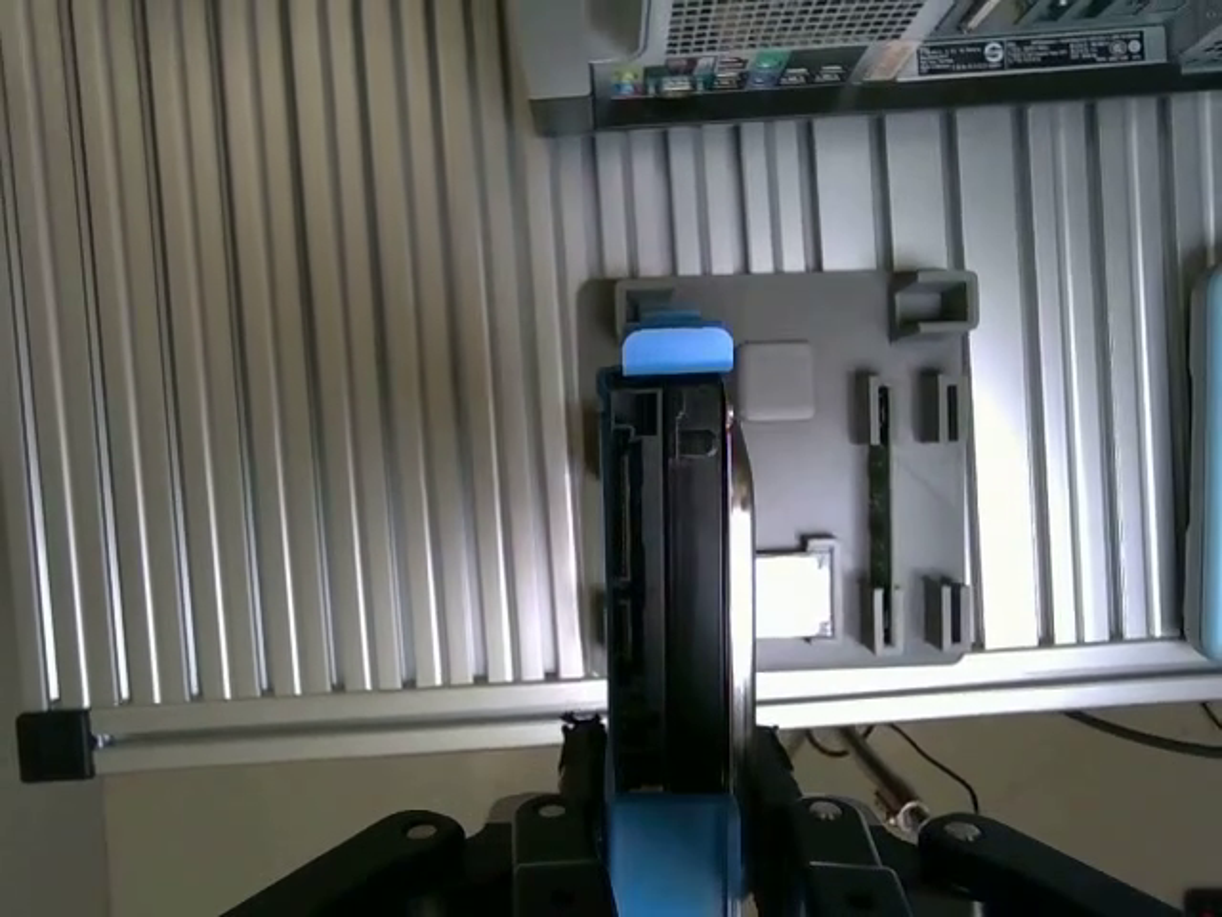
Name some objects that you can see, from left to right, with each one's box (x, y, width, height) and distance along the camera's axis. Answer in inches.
- light blue plastic object: [607, 793, 138, 124]; 4.5 in
- white square module: [756, 539, 82, 101]; 15.6 in

